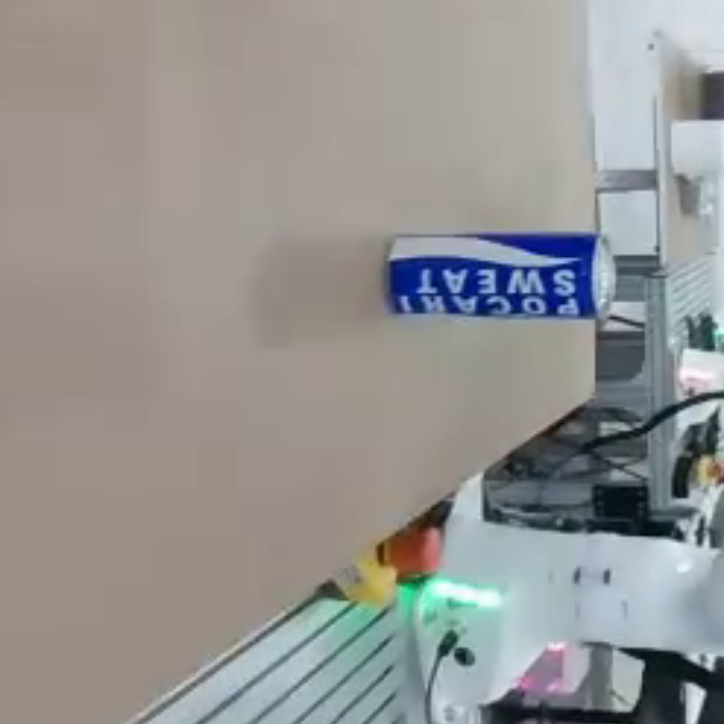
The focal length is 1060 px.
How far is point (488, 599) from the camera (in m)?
1.01
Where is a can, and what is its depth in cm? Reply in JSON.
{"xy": [499, 274], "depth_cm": 61.4}
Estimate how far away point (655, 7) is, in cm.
422.9
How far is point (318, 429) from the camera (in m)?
0.56
